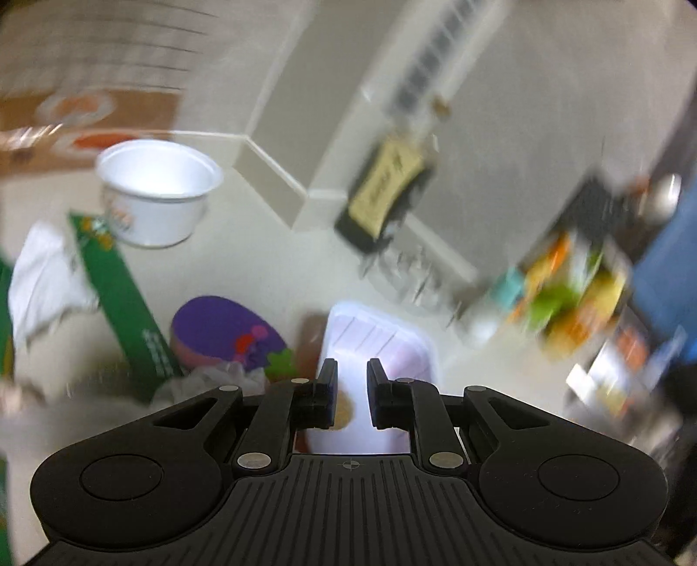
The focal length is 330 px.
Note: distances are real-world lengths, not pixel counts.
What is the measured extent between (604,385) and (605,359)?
69 millimetres

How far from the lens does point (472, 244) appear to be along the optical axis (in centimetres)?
52.0

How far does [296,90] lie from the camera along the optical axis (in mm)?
437

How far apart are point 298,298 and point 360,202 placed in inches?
7.85

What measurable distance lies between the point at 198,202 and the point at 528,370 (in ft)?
1.87

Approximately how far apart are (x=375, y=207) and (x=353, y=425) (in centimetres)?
31.9

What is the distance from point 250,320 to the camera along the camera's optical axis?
26.7 centimetres

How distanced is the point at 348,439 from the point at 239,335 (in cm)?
12.7

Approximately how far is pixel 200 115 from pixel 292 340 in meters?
0.39

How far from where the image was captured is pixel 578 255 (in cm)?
53.9

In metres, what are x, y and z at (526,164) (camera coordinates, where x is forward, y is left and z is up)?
(0.436, -0.279, 0.194)

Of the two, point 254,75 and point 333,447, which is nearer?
point 333,447

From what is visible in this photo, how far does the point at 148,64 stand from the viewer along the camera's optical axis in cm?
30.2

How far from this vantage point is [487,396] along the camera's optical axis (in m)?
0.09

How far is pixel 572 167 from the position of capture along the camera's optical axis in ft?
1.29

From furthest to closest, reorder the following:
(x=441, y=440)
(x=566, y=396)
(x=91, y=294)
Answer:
1. (x=566, y=396)
2. (x=91, y=294)
3. (x=441, y=440)

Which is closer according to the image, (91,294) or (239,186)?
(91,294)

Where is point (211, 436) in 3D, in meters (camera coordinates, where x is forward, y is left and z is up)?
(0.066, 0.033, -0.035)

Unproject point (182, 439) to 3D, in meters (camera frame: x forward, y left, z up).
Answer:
(0.062, 0.039, -0.035)

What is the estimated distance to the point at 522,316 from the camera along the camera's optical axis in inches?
24.76

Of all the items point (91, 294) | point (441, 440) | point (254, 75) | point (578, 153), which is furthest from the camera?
point (254, 75)

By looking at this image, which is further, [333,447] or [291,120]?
[291,120]

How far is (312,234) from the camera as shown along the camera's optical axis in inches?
19.41
